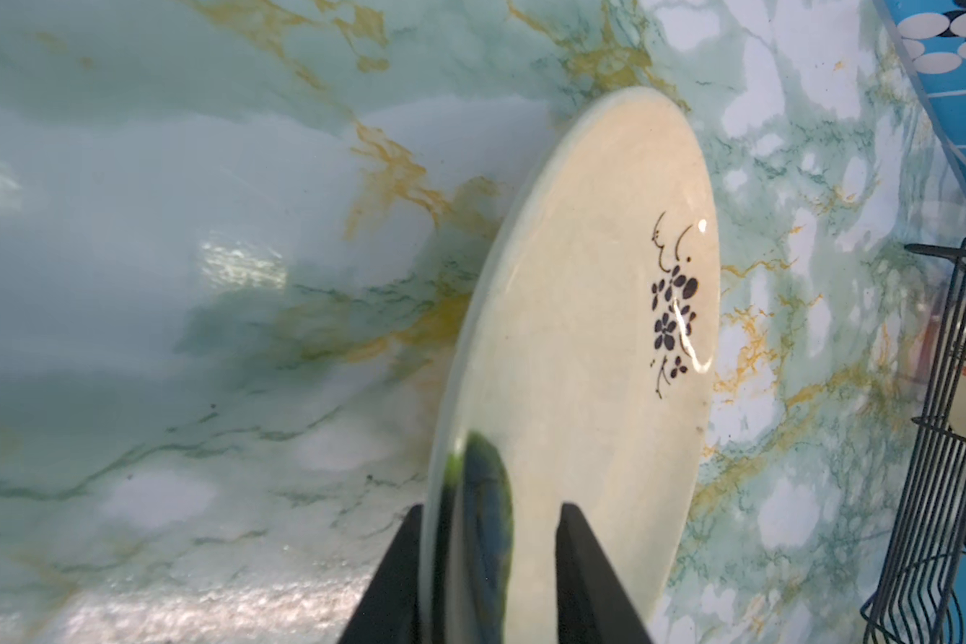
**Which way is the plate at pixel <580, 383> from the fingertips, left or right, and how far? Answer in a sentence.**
Taken left-right from the claw, the plate at pixel <580, 383> is located 1.1 in to the right.

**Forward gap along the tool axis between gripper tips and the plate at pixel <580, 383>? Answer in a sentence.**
The gripper's remaining advance to be level with the plate at pixel <580, 383> is 1.8 in.

